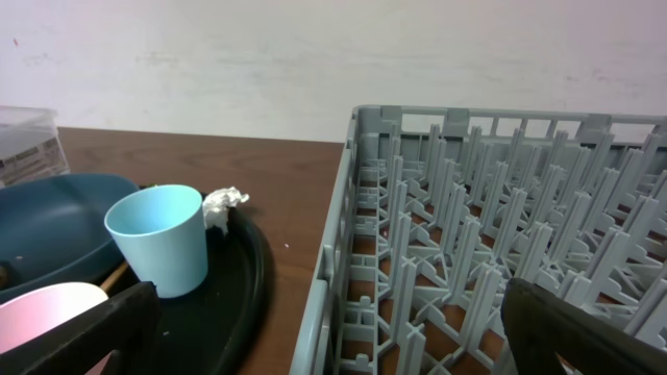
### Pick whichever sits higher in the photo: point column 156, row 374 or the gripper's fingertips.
the gripper's fingertips

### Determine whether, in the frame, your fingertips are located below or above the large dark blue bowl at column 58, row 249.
below

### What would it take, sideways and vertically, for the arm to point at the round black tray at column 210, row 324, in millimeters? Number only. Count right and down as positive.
-103, 155

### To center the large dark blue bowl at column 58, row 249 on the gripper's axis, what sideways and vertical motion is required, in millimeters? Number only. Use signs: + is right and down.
-296, 142

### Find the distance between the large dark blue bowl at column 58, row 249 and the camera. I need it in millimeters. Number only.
363

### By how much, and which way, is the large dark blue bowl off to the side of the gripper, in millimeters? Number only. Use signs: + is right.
-296

